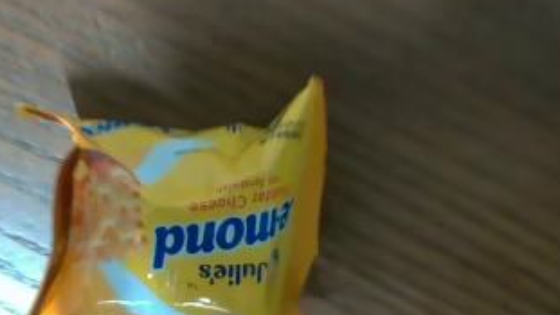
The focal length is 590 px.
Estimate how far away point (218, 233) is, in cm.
11.4
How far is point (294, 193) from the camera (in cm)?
12.6
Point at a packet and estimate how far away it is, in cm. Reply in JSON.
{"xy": [186, 206], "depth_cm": 11.3}
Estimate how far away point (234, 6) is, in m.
0.149
